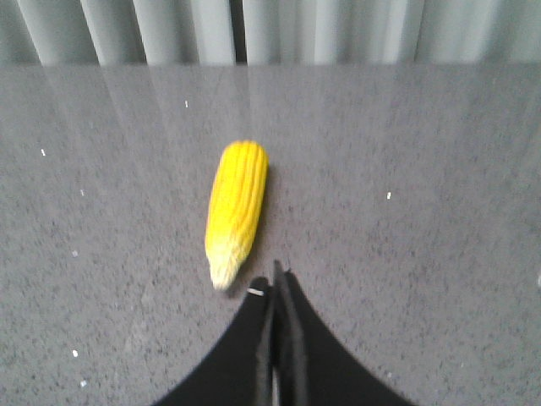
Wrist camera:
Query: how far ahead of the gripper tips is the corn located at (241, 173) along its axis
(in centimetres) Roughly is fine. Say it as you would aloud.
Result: Twenty-nine centimetres
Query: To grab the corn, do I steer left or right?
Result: Left
